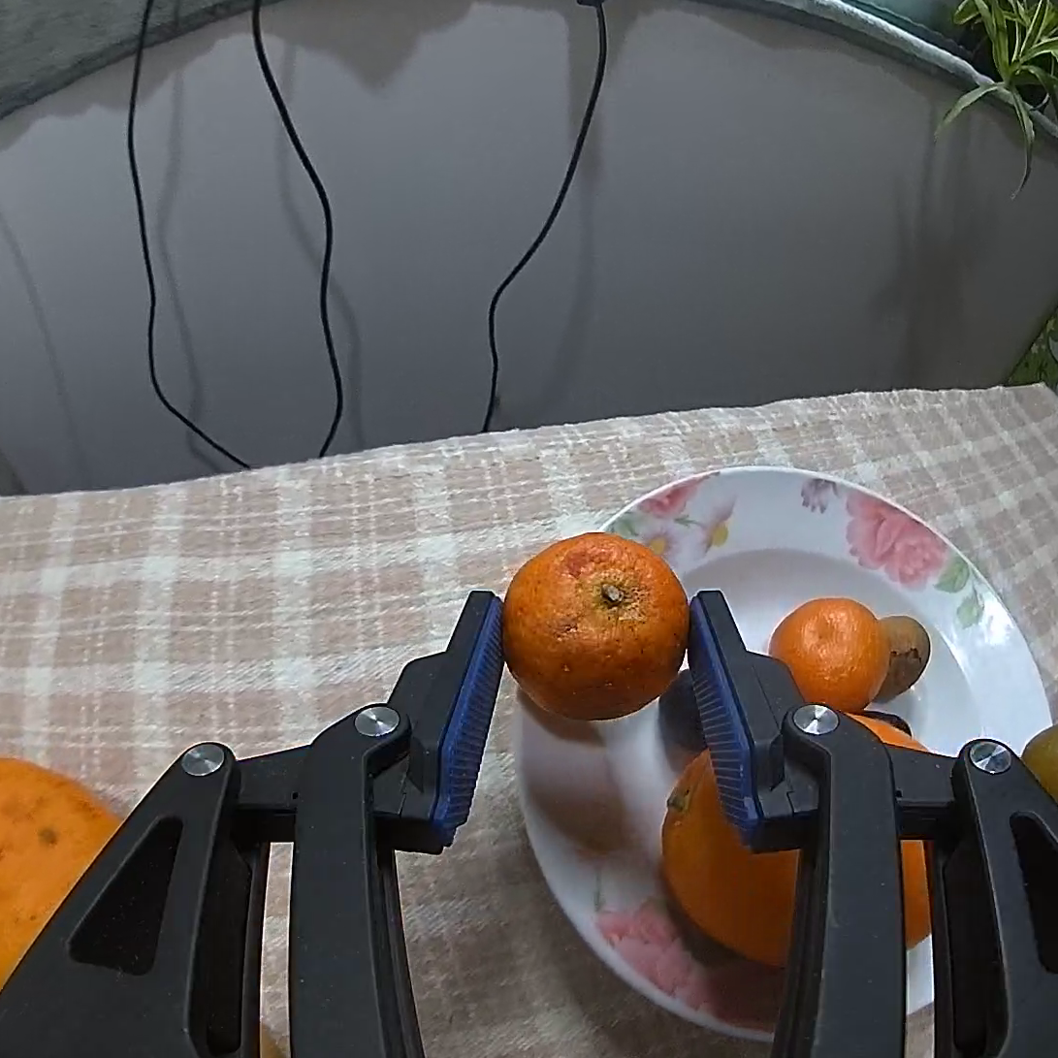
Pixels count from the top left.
Sweeping your eyes across from the right edge, would the large orange located at (731, 888) be seen before or after the midpoint?
a) after b) before

b

A horizontal line sweeps down the photo from the top edge. Which of the rough orange tangerine located at (594, 627) or the large orange located at (731, 888) does it touch first?
a) the rough orange tangerine b) the large orange

a

